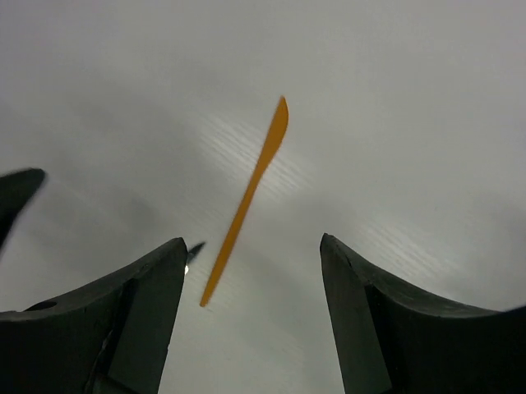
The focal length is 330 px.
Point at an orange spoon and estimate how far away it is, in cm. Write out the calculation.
Pixel: (278, 126)
Opposite edges: (209, 300), (286, 105)
Span in pixels = √((286 - 209)² + (300 - 105)²) = 210 px
True span ≈ 18.2 cm
Distance from the camera = focal length × true span / span in pixels = 330 × 18.2 / 210 = 28.6 cm
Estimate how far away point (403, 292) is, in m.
0.081
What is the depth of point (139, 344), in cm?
9.2
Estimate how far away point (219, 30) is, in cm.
28.2
